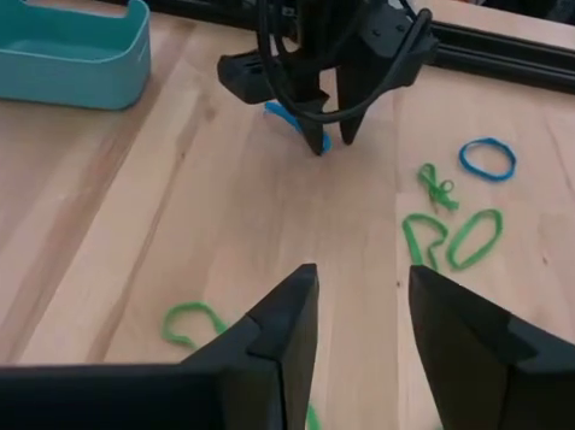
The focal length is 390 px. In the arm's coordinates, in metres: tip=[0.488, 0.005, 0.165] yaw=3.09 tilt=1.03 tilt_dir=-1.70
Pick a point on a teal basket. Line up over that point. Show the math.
Teal basket: pixel (36, 63)
Going straight down, the gripper lands at: (305, 412)
Error right in the picture ≈ -0.226 m
Error up in the picture ≈ 0.225 m
Picture right, in the arm's axes = (cos(yaw), sin(yaw)) = (cos(3.09), sin(3.09)) = (-0.999, 0.052)
Picture up, in the arm's axes = (-sin(yaw), cos(yaw)) = (-0.052, -0.999)
Move = error right · picture right + error up · picture up = -0.226 · (-0.999, 0.052) + 0.225 · (-0.052, -0.999) = (0.214, -0.237) m
New position = tip + move = (0.488, 0.005) + (0.214, -0.237) = (0.702, -0.232) m
Distance to move = √(0.214² + (-0.237)²) = 0.319 m
Lined up before the move (within 0.02 m)? 0.319 ≥ 0.02, so no
